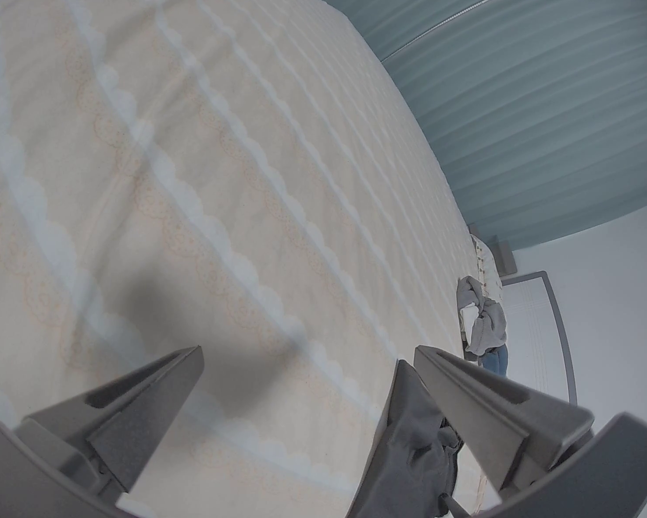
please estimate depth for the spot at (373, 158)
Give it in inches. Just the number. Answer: 14.1
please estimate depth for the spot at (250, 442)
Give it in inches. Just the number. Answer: 4.5
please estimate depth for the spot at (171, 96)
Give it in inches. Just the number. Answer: 4.7
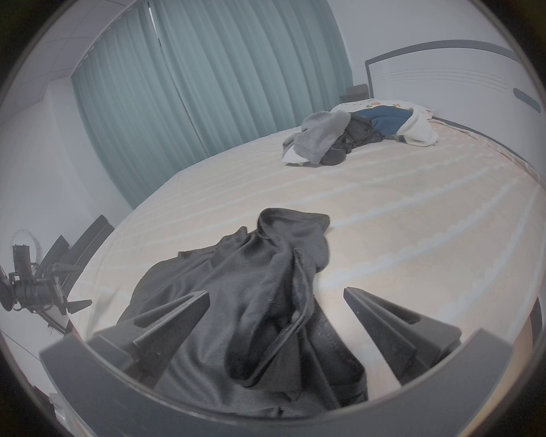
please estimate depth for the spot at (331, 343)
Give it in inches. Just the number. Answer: 3.4
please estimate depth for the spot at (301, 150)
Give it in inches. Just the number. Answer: 13.3
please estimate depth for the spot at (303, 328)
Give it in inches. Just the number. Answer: 4.1
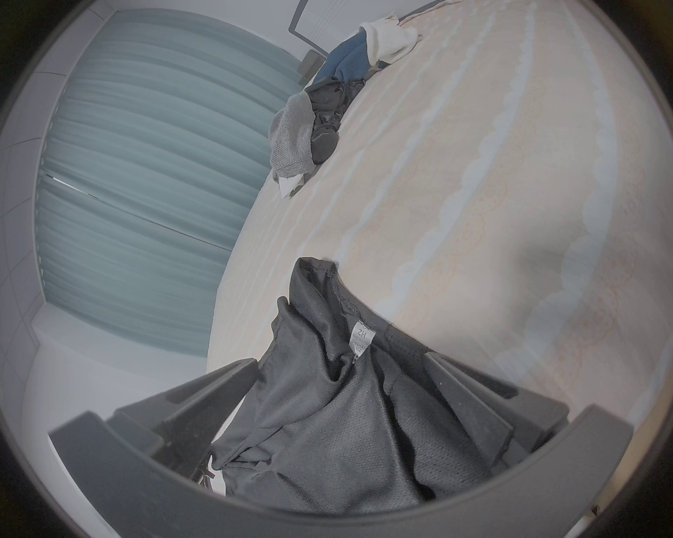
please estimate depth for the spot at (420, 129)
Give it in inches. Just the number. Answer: 5.4
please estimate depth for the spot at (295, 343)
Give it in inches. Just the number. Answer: 6.6
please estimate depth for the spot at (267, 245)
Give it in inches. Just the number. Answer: 15.9
